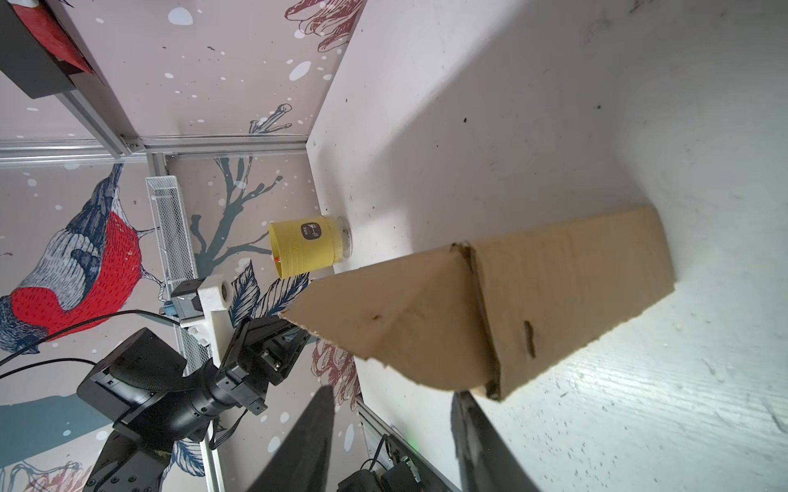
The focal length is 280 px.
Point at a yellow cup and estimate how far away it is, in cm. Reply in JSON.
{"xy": [310, 243], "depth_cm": 57.0}
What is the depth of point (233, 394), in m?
0.288
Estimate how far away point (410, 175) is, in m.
0.391
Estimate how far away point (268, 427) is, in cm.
71.4
